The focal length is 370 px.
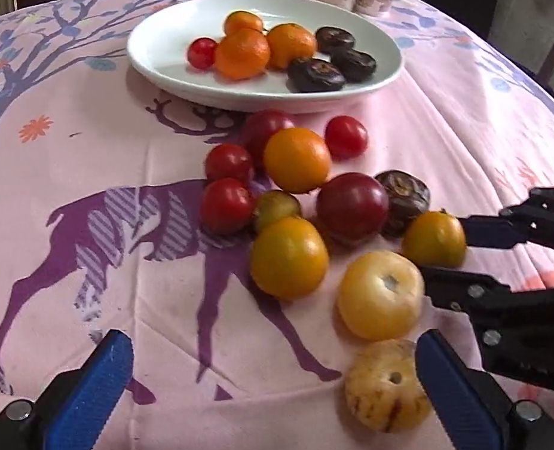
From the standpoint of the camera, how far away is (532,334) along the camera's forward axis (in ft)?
0.369

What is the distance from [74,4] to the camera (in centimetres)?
43.4

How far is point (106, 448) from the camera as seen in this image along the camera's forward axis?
12.4 cm

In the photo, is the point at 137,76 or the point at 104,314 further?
the point at 137,76

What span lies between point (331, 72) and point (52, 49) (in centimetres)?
32.6

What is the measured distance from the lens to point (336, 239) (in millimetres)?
193

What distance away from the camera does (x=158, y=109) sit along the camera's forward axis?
0.876 ft

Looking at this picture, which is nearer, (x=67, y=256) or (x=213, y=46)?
(x=67, y=256)

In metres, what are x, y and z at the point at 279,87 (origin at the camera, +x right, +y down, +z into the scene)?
(0.003, -0.113, 0.289)

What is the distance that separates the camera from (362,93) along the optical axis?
0.806 feet

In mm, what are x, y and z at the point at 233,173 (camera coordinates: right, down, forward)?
(-24, -29, 204)

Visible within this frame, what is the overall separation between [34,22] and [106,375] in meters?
0.563

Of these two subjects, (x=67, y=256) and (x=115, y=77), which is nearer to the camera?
(x=67, y=256)

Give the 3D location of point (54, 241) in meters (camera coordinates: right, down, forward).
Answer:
(-0.131, 0.009, 0.188)

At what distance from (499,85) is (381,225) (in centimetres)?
31.4

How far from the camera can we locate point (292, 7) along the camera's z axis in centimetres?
38.6

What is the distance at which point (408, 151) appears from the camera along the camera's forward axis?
0.266m

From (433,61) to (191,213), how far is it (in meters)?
0.341

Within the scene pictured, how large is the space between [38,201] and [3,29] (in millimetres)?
441

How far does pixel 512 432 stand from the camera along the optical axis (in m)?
0.061

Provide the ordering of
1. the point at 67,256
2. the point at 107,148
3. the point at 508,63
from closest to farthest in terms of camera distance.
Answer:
the point at 67,256
the point at 107,148
the point at 508,63

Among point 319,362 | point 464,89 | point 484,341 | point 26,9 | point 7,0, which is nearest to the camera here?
point 484,341

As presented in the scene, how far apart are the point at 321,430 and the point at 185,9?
1.335ft
